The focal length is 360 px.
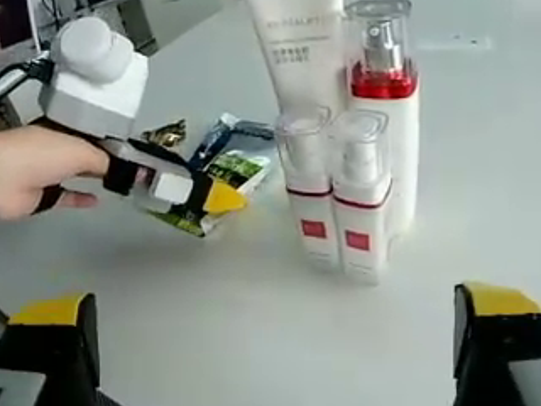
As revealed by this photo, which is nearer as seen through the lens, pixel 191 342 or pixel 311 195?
pixel 311 195

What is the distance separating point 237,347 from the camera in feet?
0.723

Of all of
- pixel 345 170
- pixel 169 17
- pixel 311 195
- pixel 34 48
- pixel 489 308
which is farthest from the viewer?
pixel 169 17

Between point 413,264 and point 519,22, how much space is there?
0.590m

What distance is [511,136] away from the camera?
29.5 centimetres

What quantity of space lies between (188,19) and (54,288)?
9.201ft

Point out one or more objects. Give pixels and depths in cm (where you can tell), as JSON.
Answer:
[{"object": "sachet", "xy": [218, 168]}, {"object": "tall red-banded pump bottle", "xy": [382, 120], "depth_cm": 16.3}, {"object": "white tube", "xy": [298, 44], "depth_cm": 19.0}]

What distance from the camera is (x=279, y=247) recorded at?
274mm

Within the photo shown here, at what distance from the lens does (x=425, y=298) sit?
8.37 inches

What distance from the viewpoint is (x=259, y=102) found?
460 millimetres

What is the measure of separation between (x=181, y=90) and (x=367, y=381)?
516 mm

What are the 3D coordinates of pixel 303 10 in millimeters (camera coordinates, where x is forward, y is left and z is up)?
(176, -18, 106)

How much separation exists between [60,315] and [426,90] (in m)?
0.430

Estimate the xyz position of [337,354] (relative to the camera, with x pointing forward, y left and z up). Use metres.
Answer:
(0.202, -0.040, -0.094)

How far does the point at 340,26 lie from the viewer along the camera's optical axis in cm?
17.7

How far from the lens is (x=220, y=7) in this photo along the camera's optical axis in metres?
2.409

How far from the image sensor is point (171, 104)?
52.7cm
